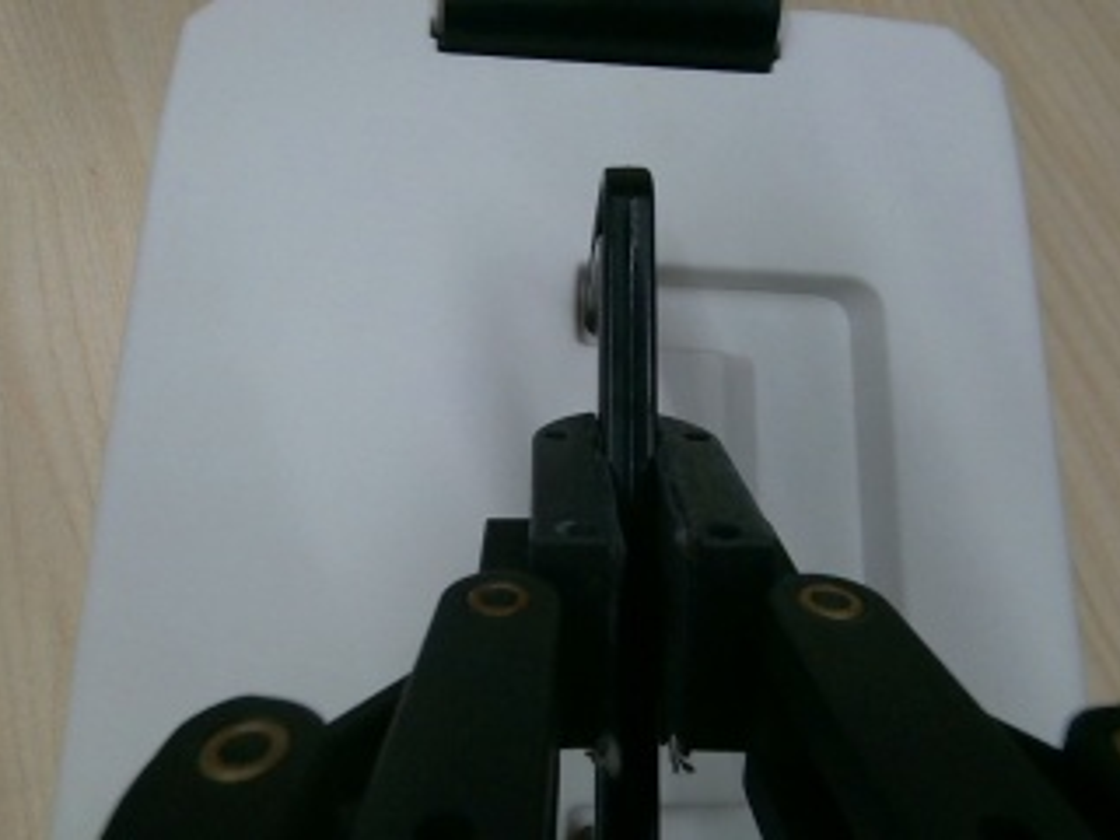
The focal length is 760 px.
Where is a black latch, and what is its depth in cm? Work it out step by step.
Pixel: (670, 33)
Edges: (435, 36), (775, 36)
Span in the image = 775 − 435 = 340 px
Real span ≈ 6.5 cm
Distance from the camera = focal length × real span / span in the image = 760 × 6.5 / 340 = 14.5 cm
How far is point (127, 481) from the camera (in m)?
0.134
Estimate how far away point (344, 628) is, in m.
0.127
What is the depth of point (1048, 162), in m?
0.191
